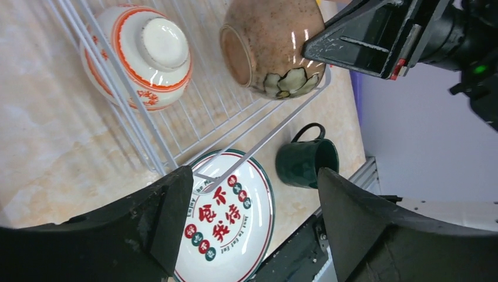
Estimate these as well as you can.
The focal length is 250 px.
- To line up the gripper with the dark green mug, which way, right or left, should the gripper be moved in the camera's view?
- right
- To push the dark green mug away from the gripper, which side of it should your hand go on, left or right, as seen from the camera?
- left
